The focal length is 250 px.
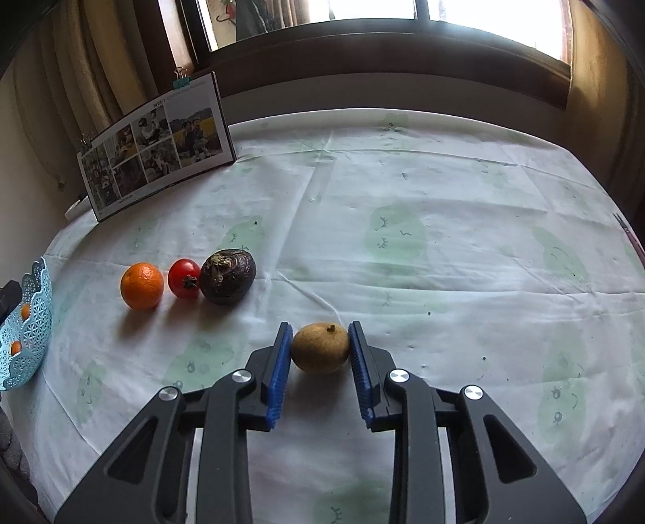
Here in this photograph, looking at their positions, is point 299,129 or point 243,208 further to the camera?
point 299,129

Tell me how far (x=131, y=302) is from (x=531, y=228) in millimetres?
330

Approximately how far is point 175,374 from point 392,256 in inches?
6.37

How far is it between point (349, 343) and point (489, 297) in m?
0.094

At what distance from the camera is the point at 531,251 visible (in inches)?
5.50

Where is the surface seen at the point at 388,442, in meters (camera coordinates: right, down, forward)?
(0.031, 0.081, 0.090)

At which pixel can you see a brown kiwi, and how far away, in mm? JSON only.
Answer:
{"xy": [321, 349], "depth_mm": 105}

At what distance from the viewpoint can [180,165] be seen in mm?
296

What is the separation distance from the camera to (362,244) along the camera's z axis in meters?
0.171

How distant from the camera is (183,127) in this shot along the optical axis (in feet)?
0.882

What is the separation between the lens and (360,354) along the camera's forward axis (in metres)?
0.094

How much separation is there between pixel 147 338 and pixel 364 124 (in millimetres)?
359

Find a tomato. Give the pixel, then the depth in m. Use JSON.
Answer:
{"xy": [184, 278], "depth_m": 0.151}

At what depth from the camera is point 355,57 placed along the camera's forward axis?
0.446m

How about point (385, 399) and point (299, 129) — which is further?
point (299, 129)

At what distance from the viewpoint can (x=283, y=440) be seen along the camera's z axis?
0.321 feet

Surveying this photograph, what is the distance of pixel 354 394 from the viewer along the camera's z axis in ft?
0.357

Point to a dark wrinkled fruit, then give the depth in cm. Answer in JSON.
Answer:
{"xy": [228, 276], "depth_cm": 14.6}

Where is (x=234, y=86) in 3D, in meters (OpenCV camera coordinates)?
(-0.249, -0.519, 0.546)

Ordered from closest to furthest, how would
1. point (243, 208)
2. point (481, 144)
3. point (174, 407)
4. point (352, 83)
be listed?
point (174, 407)
point (243, 208)
point (481, 144)
point (352, 83)
